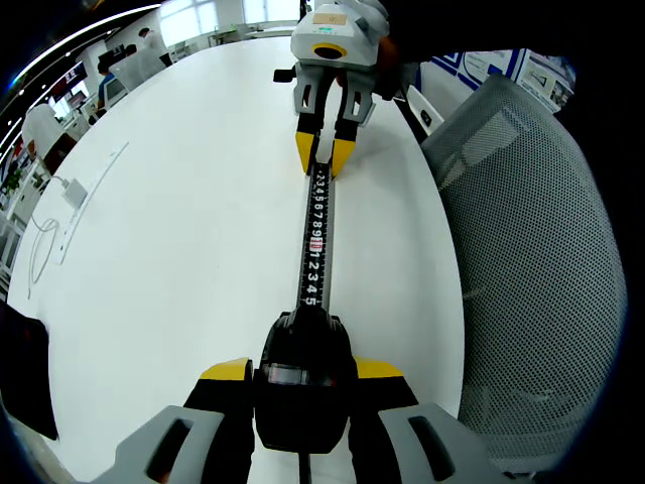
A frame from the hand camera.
What's the distance to the surface at <446, 187> from the camera position? (Unit: millimeters) 253 mm
i need the depth for the tape case seen at <303, 402>
(Unit: millimeters) 71 mm
Camera-to-surface at <294, 217> range? (Unit: millimeters) 208 mm
